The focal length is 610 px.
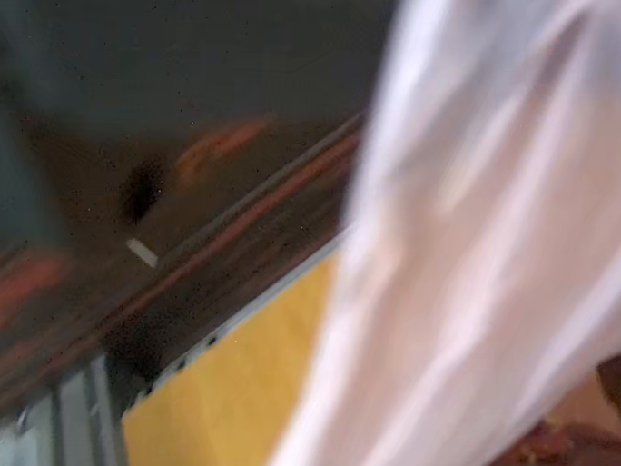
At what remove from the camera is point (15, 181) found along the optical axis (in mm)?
71

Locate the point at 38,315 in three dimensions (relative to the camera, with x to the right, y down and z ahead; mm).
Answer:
(-191, 64, 573)

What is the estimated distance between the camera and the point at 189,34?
5.5 cm

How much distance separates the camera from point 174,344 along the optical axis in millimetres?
615

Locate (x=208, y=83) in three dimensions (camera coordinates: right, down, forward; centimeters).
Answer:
(-0.7, -1.1, 5.7)

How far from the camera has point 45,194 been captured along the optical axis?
7.2 cm

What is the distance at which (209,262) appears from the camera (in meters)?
0.591

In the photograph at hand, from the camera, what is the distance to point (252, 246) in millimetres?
595

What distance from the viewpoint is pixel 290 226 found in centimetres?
59.7

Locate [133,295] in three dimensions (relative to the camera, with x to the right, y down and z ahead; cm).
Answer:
(-13.2, 5.1, 58.7)

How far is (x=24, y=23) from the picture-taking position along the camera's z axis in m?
0.057

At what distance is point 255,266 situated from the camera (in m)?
0.603
